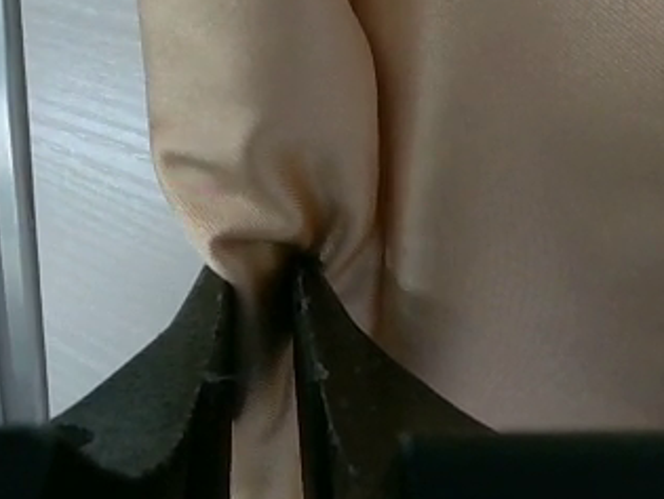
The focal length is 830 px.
> Tell me if point column 277, row 405 is beyond 300 millimetres from the camera.
No
> Point column 627, row 173: less than 150 millimetres from camera?
Yes
> What depth does the camera see point column 471, row 314 at?
Approx. 136 millimetres
> Let me know the depth of point column 197, row 211.
Approx. 126 millimetres
